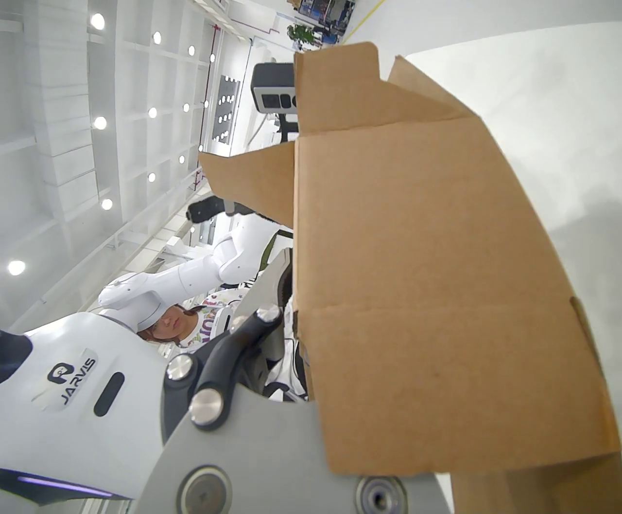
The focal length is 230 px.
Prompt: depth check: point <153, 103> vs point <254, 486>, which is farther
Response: Point <153, 103>.

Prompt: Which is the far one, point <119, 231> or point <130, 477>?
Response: Point <119, 231>.

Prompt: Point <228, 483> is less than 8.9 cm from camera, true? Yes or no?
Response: Yes.

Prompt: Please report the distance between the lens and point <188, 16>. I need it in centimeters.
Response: 428.8 cm.

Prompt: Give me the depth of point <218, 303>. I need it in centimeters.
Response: 103.1 cm.

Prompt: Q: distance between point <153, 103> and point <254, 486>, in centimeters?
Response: 623.6 cm.

